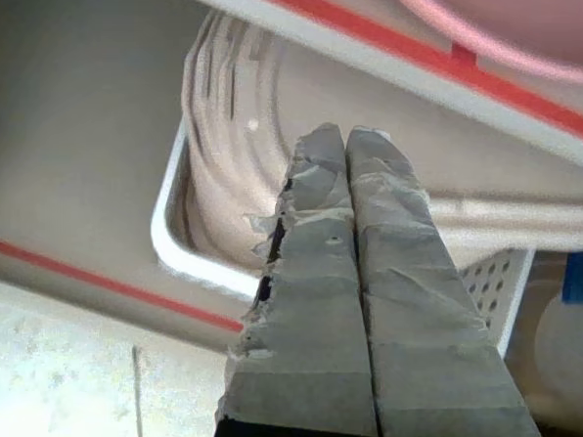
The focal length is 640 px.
The camera sees the surface at (207, 324) at a depth of 56.9 cm.
Of the two, the surface at (550, 340) and the surface at (444, 214), the one nearest the camera is the surface at (444, 214).
The camera depth at the surface at (125, 171) is 56.9 cm.
The additional distance from the camera to the surface at (46, 249), beyond the surface at (470, 68), is 33.3 cm.
Measured point to point, the surface at (114, 294) and the surface at (550, 340) are 36.0 cm apart.
The distance of the surface at (46, 249) from the surface at (470, 68) is about 43.5 cm.
The camera's distance to the surface at (114, 294) comes out to 55.1 cm.
